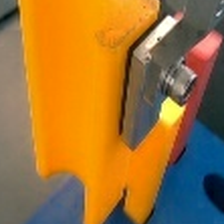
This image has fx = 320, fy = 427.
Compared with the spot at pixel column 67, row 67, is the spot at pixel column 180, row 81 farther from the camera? No
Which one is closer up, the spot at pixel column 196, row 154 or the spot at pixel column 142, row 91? The spot at pixel column 142, row 91
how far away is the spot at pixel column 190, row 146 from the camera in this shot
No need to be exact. 0.34 m
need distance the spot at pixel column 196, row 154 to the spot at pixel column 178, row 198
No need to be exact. 0.05 m
